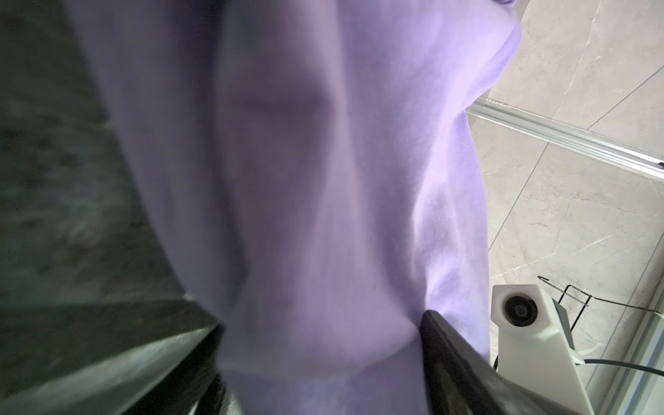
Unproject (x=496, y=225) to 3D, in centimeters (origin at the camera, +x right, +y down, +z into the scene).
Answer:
(42.0, 6.4, 59.4)

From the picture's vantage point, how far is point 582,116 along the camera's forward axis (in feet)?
1.733

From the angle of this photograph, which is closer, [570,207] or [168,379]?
[168,379]

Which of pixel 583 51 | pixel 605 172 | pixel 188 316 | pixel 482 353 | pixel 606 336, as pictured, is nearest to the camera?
pixel 188 316

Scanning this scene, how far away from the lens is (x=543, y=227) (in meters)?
0.560

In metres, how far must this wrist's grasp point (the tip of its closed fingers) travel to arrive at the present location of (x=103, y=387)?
0.068

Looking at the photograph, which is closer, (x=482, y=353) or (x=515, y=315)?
(x=482, y=353)

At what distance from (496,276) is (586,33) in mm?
479

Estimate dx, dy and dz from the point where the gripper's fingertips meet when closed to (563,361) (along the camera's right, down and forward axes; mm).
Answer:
(139, 40, 44)

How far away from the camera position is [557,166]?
0.581m

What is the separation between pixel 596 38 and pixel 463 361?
62.0 centimetres

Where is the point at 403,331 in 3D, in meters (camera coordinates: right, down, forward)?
(0.026, 0.044, 0.083)

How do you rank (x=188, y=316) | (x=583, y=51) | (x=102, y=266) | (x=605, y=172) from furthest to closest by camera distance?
(x=605, y=172)
(x=583, y=51)
(x=188, y=316)
(x=102, y=266)

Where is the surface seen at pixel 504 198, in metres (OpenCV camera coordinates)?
(0.449, -0.001, 0.603)

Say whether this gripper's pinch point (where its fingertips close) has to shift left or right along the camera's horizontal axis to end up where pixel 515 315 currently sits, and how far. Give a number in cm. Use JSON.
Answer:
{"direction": "right", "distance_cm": 13.4}

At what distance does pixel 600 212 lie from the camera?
532mm

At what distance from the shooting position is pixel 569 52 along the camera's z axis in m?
0.442

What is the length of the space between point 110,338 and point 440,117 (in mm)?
100

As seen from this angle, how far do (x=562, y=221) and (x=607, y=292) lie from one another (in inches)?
6.03

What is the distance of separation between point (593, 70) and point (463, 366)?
0.660 metres

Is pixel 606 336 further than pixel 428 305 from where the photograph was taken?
Yes

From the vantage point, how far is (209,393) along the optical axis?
0.250ft

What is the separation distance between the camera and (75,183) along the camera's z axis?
0.128 ft

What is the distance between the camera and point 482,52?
6.9 centimetres

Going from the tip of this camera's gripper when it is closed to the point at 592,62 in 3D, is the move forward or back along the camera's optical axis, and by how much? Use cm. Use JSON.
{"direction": "forward", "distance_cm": 34.1}

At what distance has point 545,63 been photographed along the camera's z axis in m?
0.482

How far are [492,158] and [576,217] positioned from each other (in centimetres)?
21.6
